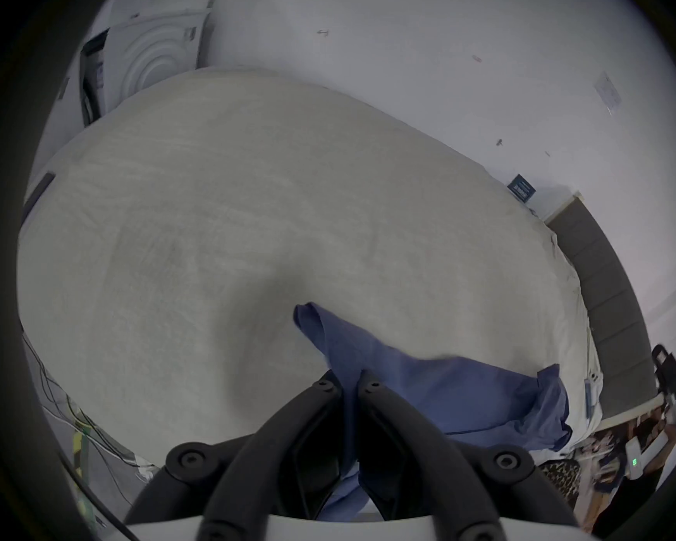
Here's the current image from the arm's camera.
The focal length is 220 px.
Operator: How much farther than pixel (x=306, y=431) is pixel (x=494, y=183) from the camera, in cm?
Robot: About 74.6 cm further away.
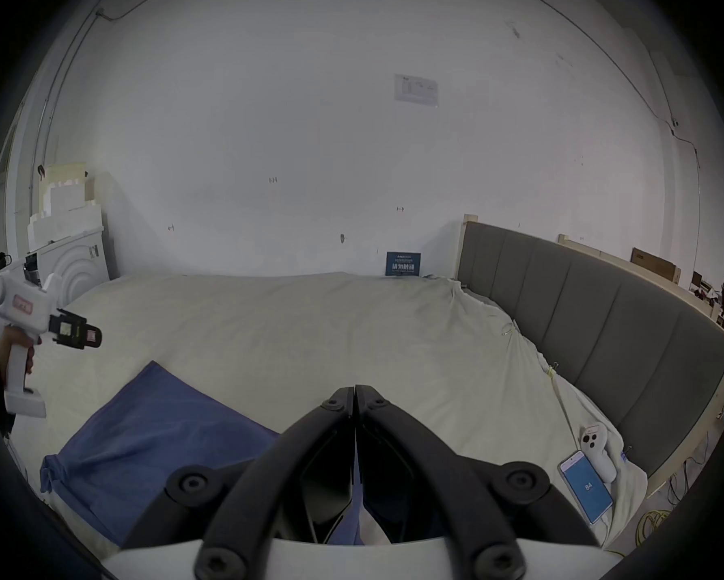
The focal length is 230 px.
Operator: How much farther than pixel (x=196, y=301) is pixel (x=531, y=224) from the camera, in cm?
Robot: About 39.7 cm further away.
